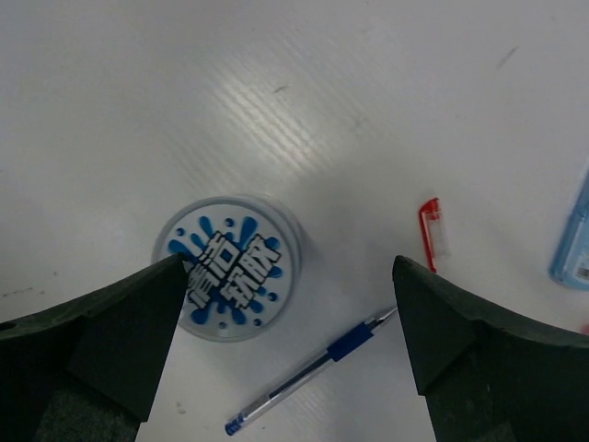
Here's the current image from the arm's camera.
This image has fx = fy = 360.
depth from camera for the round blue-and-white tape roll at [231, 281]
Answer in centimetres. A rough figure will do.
15

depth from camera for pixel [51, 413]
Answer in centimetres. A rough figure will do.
7

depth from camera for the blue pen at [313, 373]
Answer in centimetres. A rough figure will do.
23

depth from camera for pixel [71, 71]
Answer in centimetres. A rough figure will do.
21

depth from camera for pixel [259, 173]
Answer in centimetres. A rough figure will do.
22

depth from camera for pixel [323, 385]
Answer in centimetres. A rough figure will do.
23

